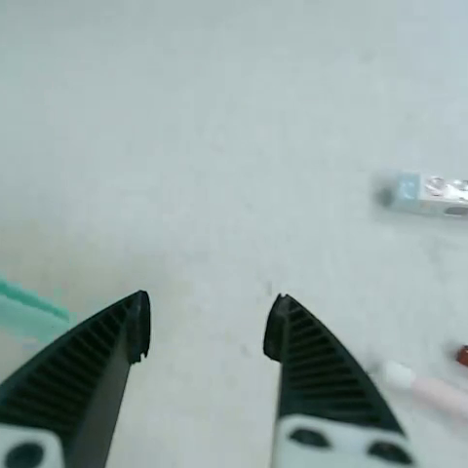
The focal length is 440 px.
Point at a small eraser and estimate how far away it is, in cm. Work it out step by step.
Location: (434, 191)
Endpoints: (431, 214), (436, 175)
Size in pixels = sqrt((436 - 431)^2 + (214 - 175)^2) = 39 px
True size: about 1.9 cm
Depth = focal length * true size / size in pixels = 440 * 1.9 / 39 = 21.4 cm
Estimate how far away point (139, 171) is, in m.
0.263
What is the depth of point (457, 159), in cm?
23.2
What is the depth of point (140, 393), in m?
0.222
